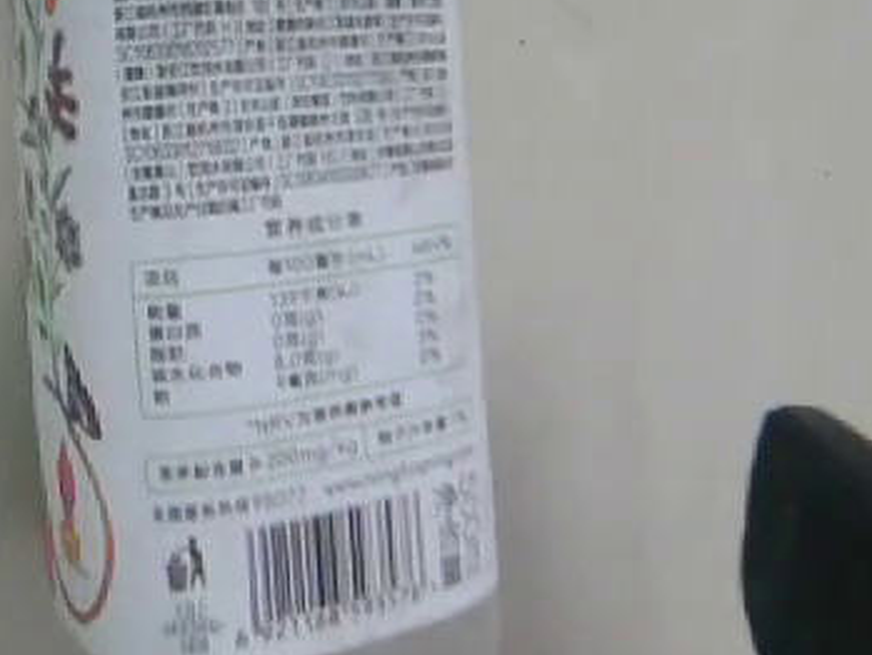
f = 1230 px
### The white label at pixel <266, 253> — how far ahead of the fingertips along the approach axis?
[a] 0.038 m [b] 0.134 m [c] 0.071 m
a

